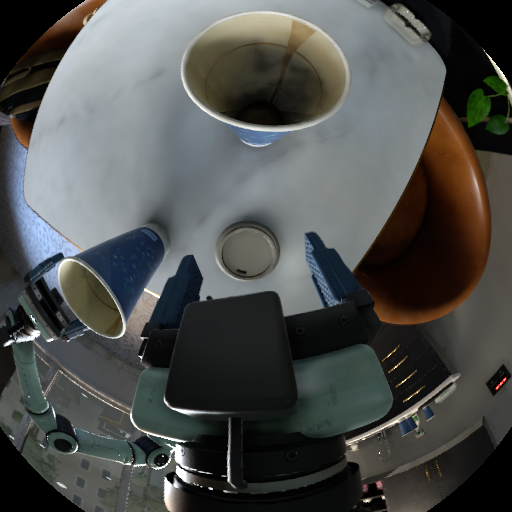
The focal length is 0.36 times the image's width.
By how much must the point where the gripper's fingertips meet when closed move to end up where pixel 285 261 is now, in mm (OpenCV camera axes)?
(49, 7, 117)

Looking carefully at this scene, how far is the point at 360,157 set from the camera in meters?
0.210

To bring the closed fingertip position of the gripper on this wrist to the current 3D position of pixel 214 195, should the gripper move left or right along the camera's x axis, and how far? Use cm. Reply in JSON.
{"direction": "left", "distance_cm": 5.0}

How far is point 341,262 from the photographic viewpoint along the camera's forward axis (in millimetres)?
107

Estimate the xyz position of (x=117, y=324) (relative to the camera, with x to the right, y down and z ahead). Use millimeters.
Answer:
(-144, 71, 146)

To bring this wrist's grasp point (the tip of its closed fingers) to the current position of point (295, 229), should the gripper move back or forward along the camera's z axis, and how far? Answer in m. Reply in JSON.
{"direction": "forward", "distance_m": 0.096}

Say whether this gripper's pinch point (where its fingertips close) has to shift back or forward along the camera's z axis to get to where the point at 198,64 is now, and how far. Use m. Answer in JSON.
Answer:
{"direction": "back", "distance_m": 0.095}

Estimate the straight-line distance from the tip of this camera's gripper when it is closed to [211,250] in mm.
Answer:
122

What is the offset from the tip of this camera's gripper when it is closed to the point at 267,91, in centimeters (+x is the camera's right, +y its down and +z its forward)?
(1.7, -17.5, -1.7)

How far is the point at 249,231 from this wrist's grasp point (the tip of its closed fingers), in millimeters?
92

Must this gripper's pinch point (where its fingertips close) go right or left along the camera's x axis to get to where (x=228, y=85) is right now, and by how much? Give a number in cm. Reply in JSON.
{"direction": "left", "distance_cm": 1.9}

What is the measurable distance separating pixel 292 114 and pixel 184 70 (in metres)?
0.128

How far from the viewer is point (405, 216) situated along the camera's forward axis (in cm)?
54.6

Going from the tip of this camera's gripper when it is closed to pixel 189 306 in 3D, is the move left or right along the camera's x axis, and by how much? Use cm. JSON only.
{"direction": "left", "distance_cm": 1.7}

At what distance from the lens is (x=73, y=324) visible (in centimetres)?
18.0

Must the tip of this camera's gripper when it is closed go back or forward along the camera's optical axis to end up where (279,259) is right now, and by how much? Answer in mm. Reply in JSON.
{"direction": "forward", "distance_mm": 115}

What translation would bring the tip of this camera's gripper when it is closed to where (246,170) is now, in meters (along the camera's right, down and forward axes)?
(-0.007, -0.110, 0.061)

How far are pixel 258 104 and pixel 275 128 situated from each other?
0.537 feet

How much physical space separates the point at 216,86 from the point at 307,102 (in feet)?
0.242

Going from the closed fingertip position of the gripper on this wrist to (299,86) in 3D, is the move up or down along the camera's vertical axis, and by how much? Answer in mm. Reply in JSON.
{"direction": "up", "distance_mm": 144}
